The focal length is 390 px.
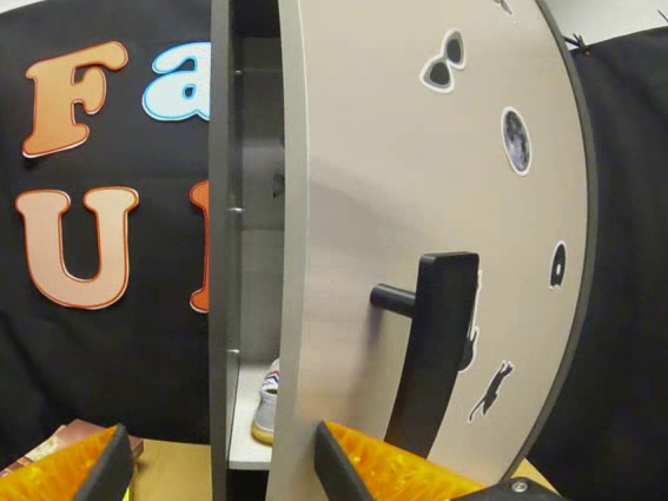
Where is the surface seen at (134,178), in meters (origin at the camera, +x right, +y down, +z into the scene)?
(-0.375, -0.167, 0.662)

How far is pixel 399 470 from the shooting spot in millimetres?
103

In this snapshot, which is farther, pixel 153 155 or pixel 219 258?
pixel 153 155

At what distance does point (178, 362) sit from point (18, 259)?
0.451m

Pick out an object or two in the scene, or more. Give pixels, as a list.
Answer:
- half-open shoe cabinet (240, 186)
- cabinet door (405, 219)

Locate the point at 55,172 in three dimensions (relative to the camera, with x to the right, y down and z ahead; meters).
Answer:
(-0.560, -0.200, 0.634)

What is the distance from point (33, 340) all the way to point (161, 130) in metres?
0.614

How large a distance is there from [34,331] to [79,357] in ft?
0.426

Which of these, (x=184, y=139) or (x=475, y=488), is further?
(x=184, y=139)

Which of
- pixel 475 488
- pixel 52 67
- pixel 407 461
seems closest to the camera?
pixel 475 488

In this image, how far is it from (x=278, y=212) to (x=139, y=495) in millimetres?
637

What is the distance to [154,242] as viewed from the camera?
2.218 ft

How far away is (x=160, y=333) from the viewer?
0.699 m

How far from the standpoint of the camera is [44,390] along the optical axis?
26.67 inches

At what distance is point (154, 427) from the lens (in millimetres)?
734

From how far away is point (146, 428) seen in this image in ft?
2.387

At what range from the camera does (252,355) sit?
58.7cm

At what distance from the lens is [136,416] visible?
72.0cm
